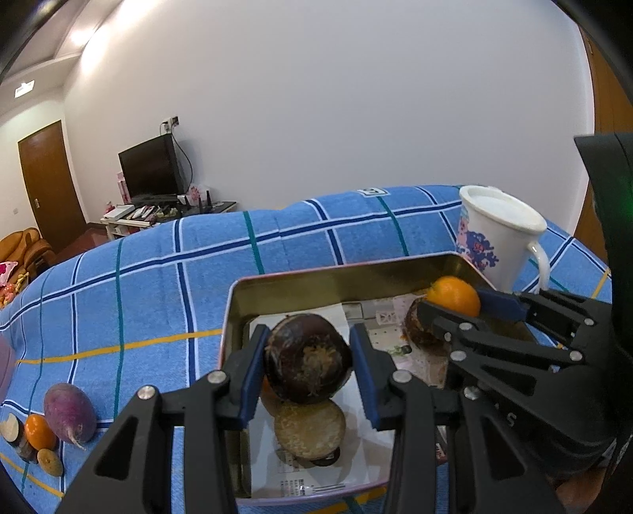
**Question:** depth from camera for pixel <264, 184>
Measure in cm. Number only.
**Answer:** 131.1

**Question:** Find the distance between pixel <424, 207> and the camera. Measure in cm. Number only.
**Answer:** 27.1

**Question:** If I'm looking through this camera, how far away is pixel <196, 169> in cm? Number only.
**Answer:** 141.2

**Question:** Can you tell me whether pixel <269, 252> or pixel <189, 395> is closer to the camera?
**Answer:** pixel <189, 395>

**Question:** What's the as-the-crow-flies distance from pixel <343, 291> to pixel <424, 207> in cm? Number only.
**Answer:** 16.5

